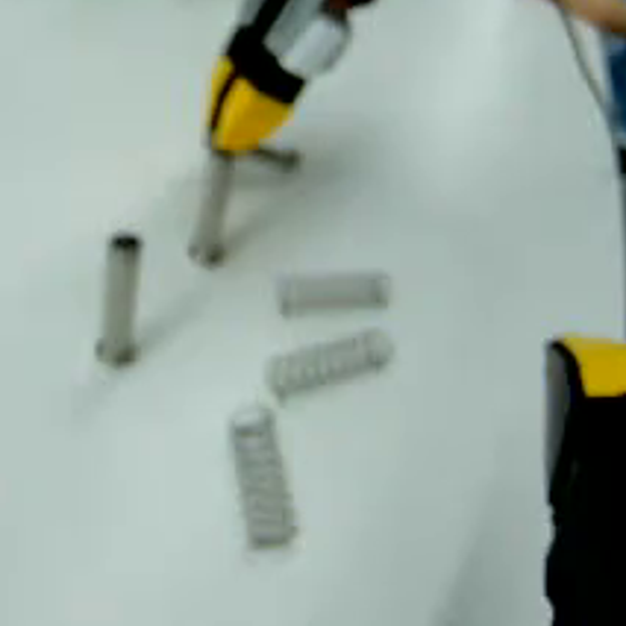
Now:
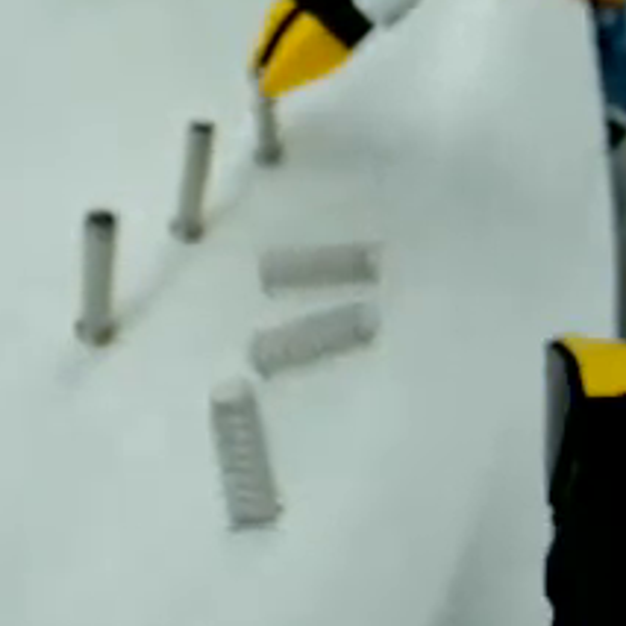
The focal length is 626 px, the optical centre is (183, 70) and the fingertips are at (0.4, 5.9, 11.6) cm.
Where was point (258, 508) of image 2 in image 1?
[274, 529]
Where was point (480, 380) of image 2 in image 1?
[485, 399]
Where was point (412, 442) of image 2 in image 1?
[424, 464]
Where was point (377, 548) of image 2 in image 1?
[390, 566]
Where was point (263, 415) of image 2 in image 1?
[280, 438]
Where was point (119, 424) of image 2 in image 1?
[135, 448]
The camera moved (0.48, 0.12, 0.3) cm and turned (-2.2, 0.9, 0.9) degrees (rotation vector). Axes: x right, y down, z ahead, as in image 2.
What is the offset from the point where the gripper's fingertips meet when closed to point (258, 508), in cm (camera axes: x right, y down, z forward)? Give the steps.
In image 1: (274, 529)
Lens distortion: too large to triangulate
Depth by eye ≈ 16.2 cm
Right of the camera ≈ 2.3 cm
Down from the camera ≈ 13.9 cm
From the fingertips = (right, down, depth) − fingertips = (2.3, 13.9, 16.2) − (0.4, 5.9, 11.6) = (1.9, 8.0, 4.6) cm
Between the fingers? no
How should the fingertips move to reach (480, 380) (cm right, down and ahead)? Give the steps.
In image 1: (485, 399)
Lens distortion: too large to triangulate
Depth by eye ≈ 21.4 cm
Right of the camera ≈ 12.2 cm
Down from the camera ≈ 12.8 cm
From the fingertips = (right, down, depth) − fingertips = (12.2, 12.8, 21.4) − (0.4, 5.9, 11.6) = (11.8, 6.9, 9.8) cm
Between the fingers? no
